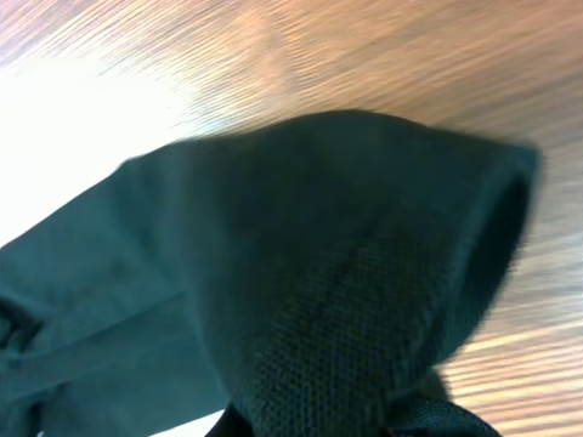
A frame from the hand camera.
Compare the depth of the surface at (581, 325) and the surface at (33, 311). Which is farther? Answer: The surface at (33, 311).
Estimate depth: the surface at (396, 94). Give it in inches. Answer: 7.9 inches.
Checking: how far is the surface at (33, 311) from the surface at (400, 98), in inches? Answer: 11.9 inches.
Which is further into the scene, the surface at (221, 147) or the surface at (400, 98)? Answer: The surface at (221, 147).
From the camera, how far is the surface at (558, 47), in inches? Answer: 6.8 inches.
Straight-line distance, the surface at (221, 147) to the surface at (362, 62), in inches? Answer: 3.6 inches.
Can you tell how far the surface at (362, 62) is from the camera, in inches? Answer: 7.9 inches.
